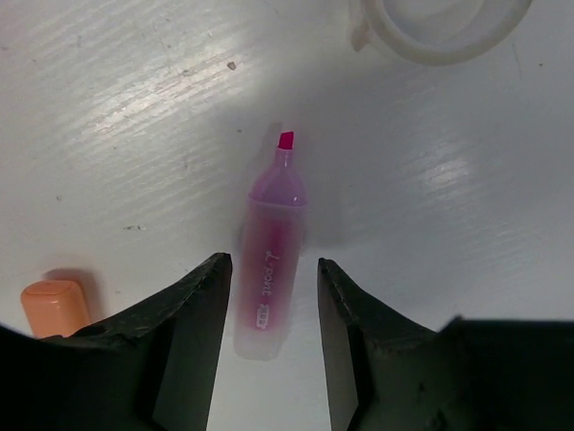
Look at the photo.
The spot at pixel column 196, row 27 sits 12.8 cm from the camera.
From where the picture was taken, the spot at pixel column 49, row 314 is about 15.6 cm away.
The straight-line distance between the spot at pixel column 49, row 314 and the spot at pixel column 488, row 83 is 19.5 cm.
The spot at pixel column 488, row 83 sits 13.7 cm from the camera.
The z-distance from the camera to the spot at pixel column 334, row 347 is 9.5 cm.
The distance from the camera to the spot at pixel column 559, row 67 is 13.5 cm.
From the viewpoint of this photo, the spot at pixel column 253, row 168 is 14.8 cm away.
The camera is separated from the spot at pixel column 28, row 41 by 12.9 cm.
